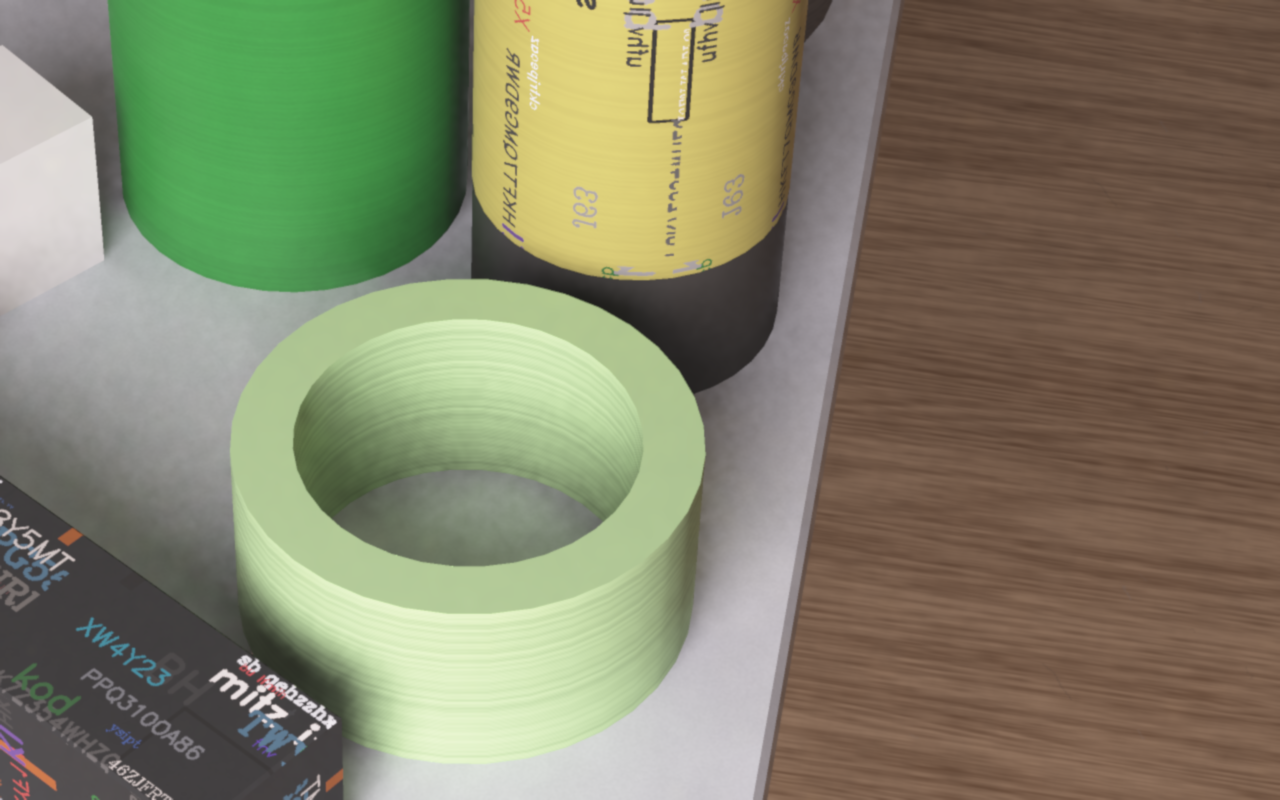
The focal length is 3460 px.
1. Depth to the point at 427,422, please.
I'd say 799 mm.
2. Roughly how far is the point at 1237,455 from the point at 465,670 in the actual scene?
1018 mm or so.
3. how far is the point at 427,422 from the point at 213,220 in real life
They're about 84 mm apart.
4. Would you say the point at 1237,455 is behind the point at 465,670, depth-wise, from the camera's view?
Yes.
